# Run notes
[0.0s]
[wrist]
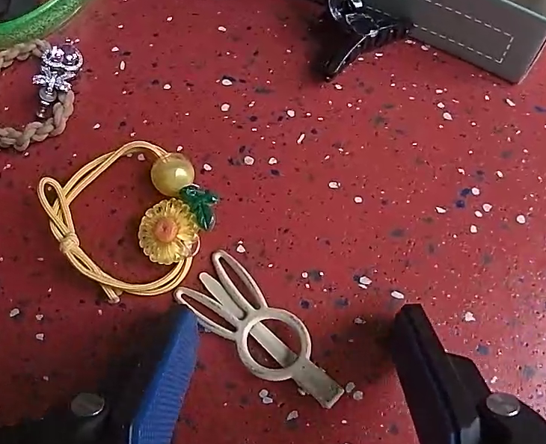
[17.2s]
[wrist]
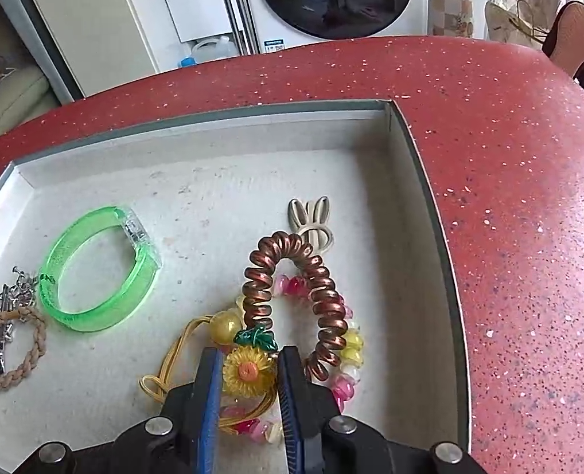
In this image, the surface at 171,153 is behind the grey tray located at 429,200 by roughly 8 cm.
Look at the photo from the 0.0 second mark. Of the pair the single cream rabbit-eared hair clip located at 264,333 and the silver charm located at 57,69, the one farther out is the silver charm.
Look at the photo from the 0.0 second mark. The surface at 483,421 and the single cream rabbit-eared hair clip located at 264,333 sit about 7 cm from each other.
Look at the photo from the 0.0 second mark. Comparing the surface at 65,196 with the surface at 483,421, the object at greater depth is the surface at 65,196.
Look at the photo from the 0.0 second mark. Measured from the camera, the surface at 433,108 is 16 cm away.
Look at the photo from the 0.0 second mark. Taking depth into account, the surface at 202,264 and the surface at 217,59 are 8 cm apart.
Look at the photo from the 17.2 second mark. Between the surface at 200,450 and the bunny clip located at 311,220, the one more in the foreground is the surface at 200,450.
